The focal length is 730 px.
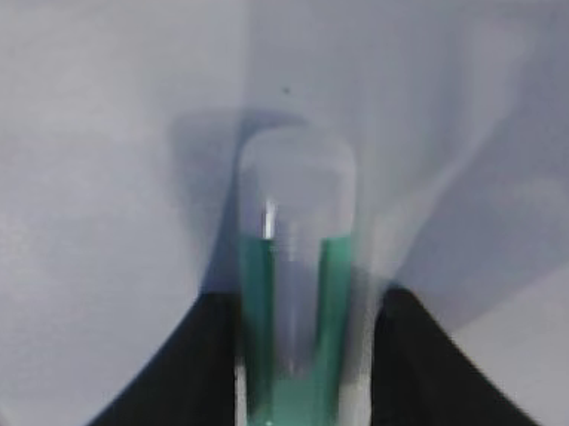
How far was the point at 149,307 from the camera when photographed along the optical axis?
120mm

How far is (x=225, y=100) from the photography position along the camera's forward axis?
0.319ft

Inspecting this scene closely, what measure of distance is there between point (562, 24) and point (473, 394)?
0.153 feet

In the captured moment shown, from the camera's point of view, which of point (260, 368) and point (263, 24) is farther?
point (260, 368)

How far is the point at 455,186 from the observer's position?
0.343 feet

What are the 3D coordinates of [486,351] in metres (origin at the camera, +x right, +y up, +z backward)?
(0.034, -0.023, -0.125)

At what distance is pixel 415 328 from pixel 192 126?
0.04 m

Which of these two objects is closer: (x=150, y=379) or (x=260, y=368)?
(x=150, y=379)

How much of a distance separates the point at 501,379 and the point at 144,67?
0.08 metres

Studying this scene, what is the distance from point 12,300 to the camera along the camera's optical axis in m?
0.12

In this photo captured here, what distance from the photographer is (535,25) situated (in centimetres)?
9.0

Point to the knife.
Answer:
[300,281]

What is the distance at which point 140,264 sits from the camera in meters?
0.12

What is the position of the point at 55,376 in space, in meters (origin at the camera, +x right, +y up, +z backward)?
(-0.039, -0.028, -0.130)

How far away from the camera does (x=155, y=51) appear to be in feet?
0.31

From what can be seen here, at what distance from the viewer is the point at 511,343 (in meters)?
0.12

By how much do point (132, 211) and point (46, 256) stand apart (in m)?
0.02
